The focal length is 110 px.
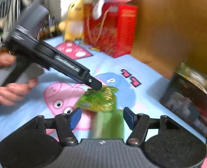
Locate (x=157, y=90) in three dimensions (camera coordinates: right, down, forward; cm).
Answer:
(14.5, 1.7, 26.1)

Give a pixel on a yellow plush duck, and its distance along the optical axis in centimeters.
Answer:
(73, 20), 42.6 centimeters

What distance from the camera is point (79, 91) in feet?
0.791

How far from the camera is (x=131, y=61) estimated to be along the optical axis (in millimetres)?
374

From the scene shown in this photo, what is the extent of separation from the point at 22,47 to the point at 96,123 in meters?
0.161

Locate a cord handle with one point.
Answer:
(101, 24)

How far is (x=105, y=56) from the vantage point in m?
0.383

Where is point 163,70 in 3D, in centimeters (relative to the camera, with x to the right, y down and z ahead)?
(21.0, -4.7, 33.5)

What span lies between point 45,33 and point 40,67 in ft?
2.068

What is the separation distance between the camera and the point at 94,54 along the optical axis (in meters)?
0.387

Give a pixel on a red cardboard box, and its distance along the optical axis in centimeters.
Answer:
[126, 29], 33.9 centimeters

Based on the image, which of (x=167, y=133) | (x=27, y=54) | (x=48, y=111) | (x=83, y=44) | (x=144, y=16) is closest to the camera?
(x=167, y=133)

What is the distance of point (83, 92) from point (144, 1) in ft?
1.238

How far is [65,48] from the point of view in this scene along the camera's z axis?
1.392ft

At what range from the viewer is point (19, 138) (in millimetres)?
45

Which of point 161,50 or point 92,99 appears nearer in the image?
point 92,99

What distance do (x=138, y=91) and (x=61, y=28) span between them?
0.476 m

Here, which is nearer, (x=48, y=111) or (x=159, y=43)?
(x=48, y=111)

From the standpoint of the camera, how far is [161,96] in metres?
0.242

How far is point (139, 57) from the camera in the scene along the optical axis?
40.3 cm
